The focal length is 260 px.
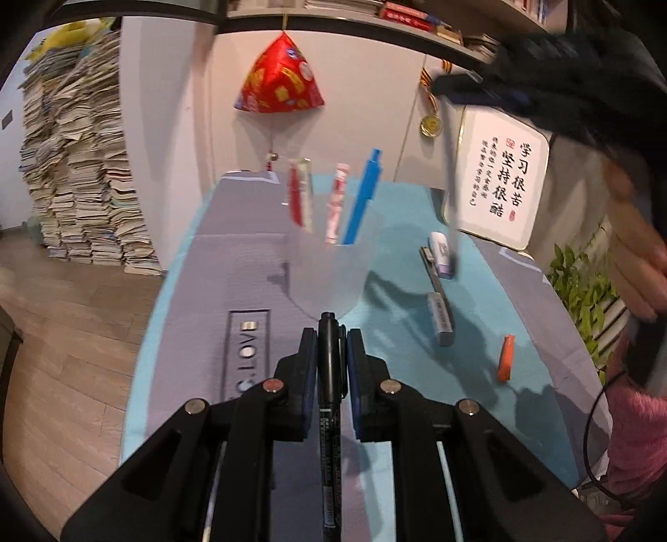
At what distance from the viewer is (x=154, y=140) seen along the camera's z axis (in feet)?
1.547

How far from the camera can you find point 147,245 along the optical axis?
2.592 ft

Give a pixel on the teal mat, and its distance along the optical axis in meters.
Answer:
(400, 234), 0.363 meters

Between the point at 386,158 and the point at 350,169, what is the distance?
107 mm

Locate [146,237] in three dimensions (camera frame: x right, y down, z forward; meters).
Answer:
(-0.711, -0.131, 0.765)

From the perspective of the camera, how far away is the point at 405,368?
21.4 cm

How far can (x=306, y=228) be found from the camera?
0.646 ft

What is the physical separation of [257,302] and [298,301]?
42 millimetres

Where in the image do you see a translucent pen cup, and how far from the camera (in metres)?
[329, 271], 0.194 metres

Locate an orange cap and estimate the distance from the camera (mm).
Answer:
(505,357), 220 mm

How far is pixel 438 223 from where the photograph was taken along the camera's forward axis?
404 mm

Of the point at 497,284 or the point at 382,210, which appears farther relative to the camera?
the point at 382,210

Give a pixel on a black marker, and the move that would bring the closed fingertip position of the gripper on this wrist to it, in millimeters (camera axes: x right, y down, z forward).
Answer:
[330, 400], offset (-1, 15, -40)

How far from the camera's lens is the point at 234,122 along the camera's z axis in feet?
1.765

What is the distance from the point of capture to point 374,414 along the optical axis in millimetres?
66

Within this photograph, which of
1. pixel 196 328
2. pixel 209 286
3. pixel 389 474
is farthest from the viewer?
pixel 209 286

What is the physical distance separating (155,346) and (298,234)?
168 millimetres

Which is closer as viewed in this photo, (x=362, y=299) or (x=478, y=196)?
(x=362, y=299)

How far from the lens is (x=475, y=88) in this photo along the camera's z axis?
0.095 metres

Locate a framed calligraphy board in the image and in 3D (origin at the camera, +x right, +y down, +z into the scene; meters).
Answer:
(498, 179), at (0.285, -0.161, 0.358)

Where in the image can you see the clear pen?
(449, 175)

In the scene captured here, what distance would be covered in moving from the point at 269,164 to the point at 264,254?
335 mm

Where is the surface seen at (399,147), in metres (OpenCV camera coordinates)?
(0.176, -0.341, 0.627)
